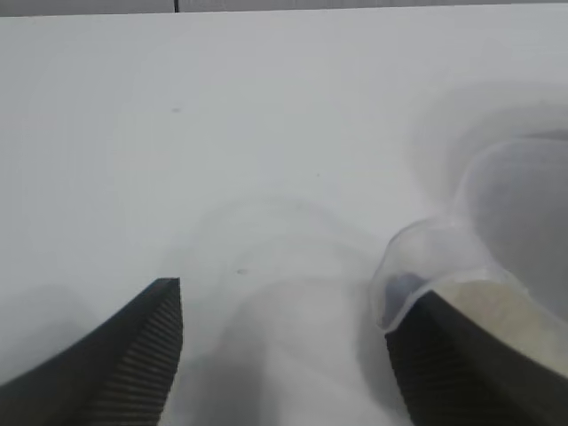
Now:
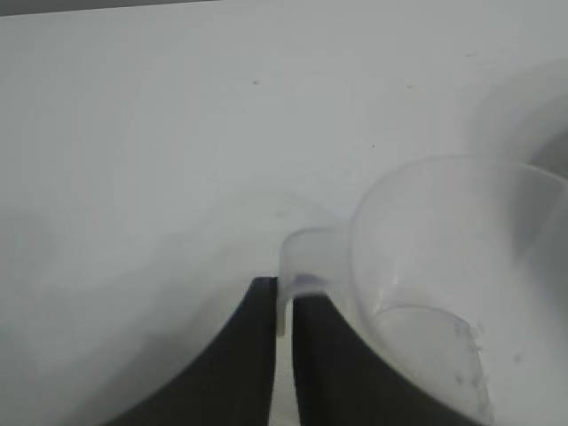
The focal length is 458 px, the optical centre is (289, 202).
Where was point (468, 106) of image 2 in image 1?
[408, 138]
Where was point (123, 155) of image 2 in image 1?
[16, 206]
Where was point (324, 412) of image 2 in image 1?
on the gripper
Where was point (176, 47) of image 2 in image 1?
[68, 69]
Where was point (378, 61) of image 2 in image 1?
[309, 91]
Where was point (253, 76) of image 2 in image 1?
[173, 105]
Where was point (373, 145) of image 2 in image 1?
[325, 181]
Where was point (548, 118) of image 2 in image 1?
[480, 148]
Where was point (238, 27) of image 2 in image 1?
[144, 48]
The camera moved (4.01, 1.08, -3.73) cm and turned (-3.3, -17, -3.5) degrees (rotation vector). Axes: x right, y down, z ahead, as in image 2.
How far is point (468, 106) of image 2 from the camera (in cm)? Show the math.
Match in image 1: (408, 138)
Lens distortion: small
With the camera's turn undone = (408, 138) rotated by (3.3, 17, 3.5) degrees = (578, 113)
Shift in x = 578 - 468 = 110 px
Pixels from centre = 578 - 289 = 289 px
Depth = (focal length * move right - pixels from centre * move ahead) / shift = (458 * 4.01 - 289 * (-3.73)) / 110 = (1836.58 - (-1077.97)) / 110 = 2914.55 / 110 = 26.5 cm
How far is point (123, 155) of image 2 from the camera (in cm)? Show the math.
Match in image 1: (16, 206)
Lens distortion: small
With the camera's turn undone = (16, 206) rotated by (3.3, 17, 3.5) degrees = (177, 170)
Shift in x = 177 - 123 = 54 px
Pixels from centre = 177 - 289 = -112 px
Depth = (focal length * move right - pixels from centre * move ahead) / shift = (458 * 4.01 - (-112) * (-3.73)) / 54 = (1836.58 - 417.76) / 54 = 1418.82 / 54 = 26.3 cm
